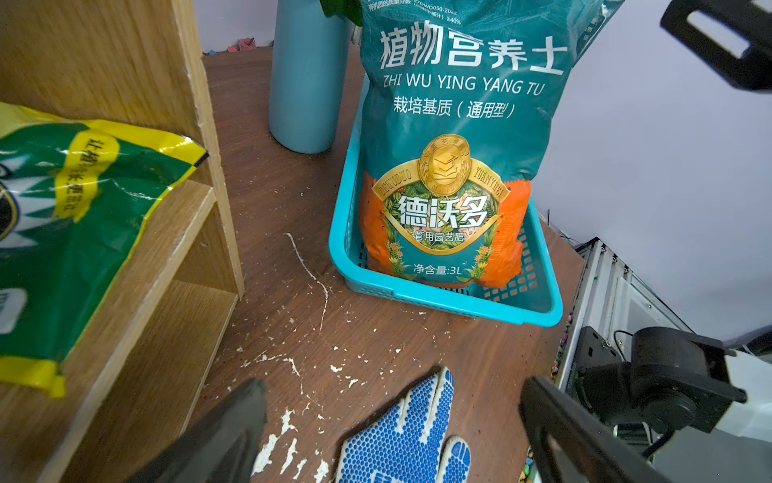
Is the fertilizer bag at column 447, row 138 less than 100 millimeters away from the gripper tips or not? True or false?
false
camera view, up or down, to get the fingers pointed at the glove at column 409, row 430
down
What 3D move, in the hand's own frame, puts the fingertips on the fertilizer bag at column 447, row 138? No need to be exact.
right by 52 millimeters, then up by 52 millimeters, then forward by 189 millimeters
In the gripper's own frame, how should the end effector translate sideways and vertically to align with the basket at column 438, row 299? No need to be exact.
right by 46 millimeters, then down by 73 millimeters
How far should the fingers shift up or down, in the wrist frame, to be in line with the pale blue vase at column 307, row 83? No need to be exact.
up by 95 millimeters
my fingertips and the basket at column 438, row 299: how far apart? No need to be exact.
163 millimeters
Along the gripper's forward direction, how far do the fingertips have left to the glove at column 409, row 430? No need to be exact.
96 millimeters
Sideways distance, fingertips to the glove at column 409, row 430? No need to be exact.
right by 20 millimeters
